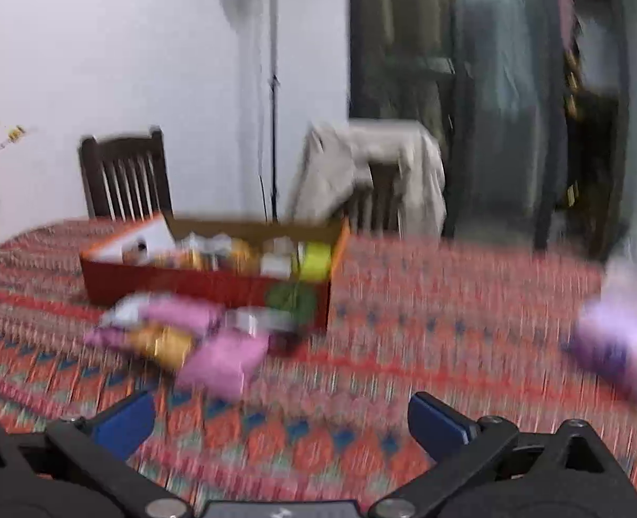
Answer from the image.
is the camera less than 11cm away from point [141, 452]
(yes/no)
No.
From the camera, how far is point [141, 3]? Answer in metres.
Roughly 1.087m.
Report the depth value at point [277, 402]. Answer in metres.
Maybe 0.309m.
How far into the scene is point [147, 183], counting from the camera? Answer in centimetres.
That's 127.0cm.
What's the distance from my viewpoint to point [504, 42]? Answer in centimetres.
Maybe 202.8cm.
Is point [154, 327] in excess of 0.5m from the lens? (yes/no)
No.
